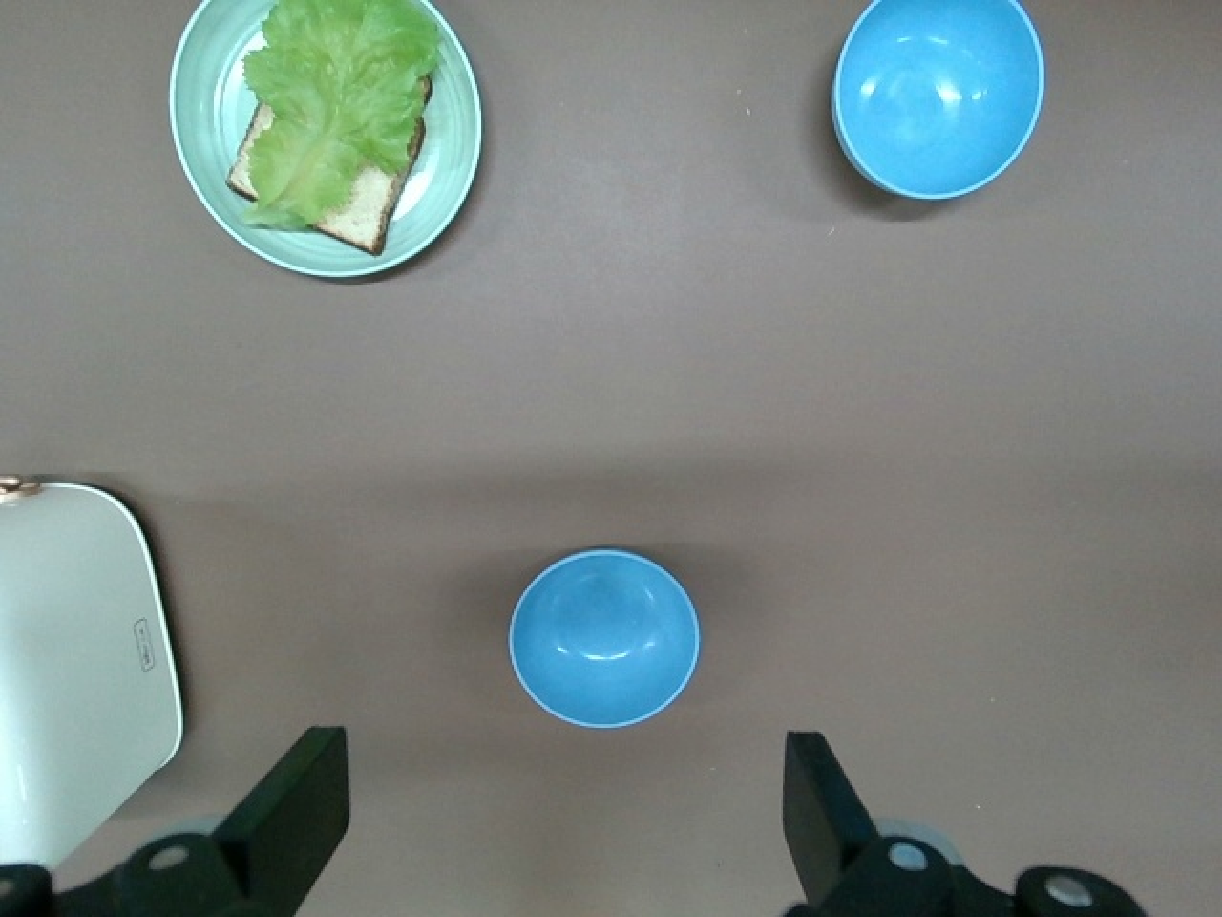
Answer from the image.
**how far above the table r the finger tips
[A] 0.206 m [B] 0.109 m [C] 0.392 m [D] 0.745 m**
C

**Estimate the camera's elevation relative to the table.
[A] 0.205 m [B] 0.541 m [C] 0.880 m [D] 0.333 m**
B

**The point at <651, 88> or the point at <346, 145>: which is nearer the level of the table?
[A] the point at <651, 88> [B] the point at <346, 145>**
A

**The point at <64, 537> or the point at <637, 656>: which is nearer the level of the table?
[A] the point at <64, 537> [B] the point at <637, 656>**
B

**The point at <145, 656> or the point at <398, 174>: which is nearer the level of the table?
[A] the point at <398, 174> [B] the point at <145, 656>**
A

